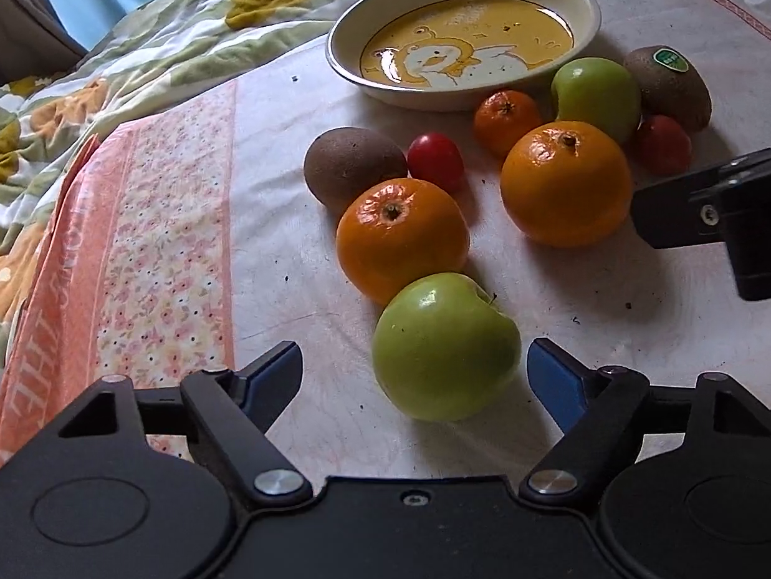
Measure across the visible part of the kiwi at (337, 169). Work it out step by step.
Real size ≈ 5.1 cm
Endpoints: (308, 186), (390, 139)
Size in the image = √((390 - 308)² + (186 - 139)²) = 95 px
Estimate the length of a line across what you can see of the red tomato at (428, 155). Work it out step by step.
Real size ≈ 3.2 cm
Endpoints: (408, 147), (464, 171)
Size in the image = √((464 - 408)² + (171 - 147)²) = 61 px
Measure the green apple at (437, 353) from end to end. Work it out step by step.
Real size ≈ 5.2 cm
Endpoints: (390, 399), (492, 302)
Size in the image = √((492 - 390)² + (399 - 302)²) = 141 px
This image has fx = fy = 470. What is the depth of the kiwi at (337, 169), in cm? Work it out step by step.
Depth = focal length × real size / size in the image = 470 × 5.1 / 95 = 25.2 cm
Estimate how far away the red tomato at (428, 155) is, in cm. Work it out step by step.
Depth = focal length × real size / size in the image = 470 × 3.2 / 61 = 24.7 cm
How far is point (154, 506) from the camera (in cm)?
5.0
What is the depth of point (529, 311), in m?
0.204
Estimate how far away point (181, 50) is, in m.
0.875
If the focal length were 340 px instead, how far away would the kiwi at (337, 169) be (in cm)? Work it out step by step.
Depth = focal length × real size / size in the image = 340 × 5.1 / 95 = 18.3 cm
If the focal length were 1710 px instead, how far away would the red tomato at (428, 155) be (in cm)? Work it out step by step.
Depth = focal length × real size / size in the image = 1710 × 3.2 / 61 = 89.7 cm
